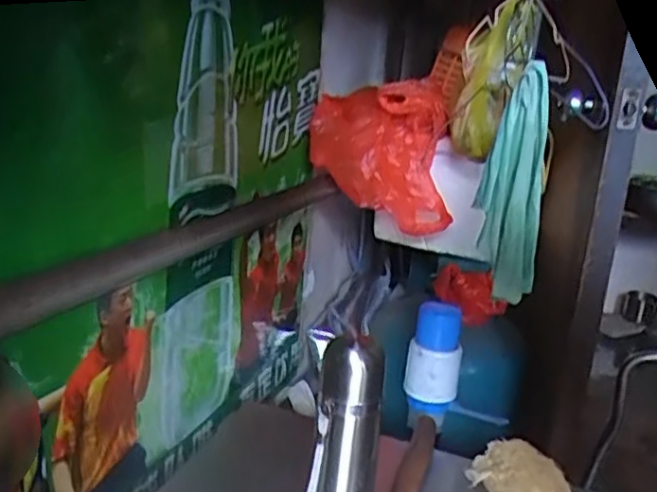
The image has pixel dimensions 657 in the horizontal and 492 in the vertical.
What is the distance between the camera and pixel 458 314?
103.6 cm

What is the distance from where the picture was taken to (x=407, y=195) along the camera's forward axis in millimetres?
1174

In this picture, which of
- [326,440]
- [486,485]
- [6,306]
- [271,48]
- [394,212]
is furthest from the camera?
[394,212]

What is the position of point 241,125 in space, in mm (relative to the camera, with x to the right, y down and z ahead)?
(-126, -176, 964)

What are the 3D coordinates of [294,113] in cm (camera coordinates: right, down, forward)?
(-6.0, -23.6, 117.4)

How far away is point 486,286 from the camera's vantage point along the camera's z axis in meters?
1.216

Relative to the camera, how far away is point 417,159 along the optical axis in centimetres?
115.3

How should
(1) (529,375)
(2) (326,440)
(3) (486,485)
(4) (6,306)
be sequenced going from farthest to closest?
(1) (529,375), (3) (486,485), (2) (326,440), (4) (6,306)

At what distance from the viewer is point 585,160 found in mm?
1199

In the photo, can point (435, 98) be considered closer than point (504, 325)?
Yes

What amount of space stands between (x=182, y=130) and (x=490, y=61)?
1.769 feet

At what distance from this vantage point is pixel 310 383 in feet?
4.282

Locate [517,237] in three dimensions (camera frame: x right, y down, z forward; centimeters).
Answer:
(27.3, -1.2, 95.6)

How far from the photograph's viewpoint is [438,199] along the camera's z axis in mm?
1157

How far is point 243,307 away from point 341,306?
441 millimetres

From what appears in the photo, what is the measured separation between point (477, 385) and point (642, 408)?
1057 mm

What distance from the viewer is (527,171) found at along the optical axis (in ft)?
3.098

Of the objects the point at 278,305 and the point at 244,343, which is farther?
the point at 278,305

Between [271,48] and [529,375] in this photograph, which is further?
[529,375]

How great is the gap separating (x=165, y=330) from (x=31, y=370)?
0.233m

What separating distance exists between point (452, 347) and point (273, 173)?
1.344 ft

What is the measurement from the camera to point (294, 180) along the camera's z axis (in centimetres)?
120.8

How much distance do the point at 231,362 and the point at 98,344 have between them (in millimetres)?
370
